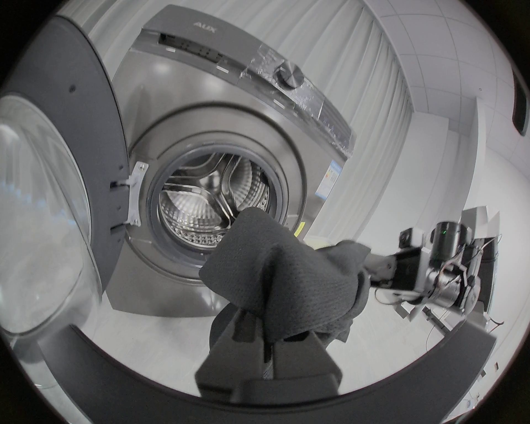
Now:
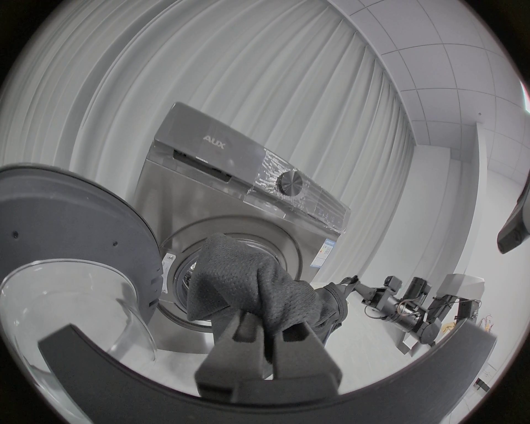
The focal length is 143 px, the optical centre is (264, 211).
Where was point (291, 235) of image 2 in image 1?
[292, 143]
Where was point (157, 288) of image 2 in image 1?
[121, 204]
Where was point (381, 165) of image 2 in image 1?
[378, 122]
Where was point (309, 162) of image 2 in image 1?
hidden
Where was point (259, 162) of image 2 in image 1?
[254, 49]
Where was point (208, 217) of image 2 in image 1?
[191, 104]
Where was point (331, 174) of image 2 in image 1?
hidden
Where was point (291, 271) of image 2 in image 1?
[294, 197]
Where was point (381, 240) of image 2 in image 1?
[376, 202]
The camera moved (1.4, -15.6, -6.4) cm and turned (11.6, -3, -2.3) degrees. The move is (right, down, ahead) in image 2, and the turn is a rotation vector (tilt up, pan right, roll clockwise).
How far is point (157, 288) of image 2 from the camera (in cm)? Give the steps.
Match in image 1: (121, 204)
Lens distortion: too large to triangulate
Depth ≈ 24.6 cm
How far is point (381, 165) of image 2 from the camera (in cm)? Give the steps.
Match in image 1: (378, 122)
Lens distortion: too large to triangulate
Depth ≈ 132.5 cm
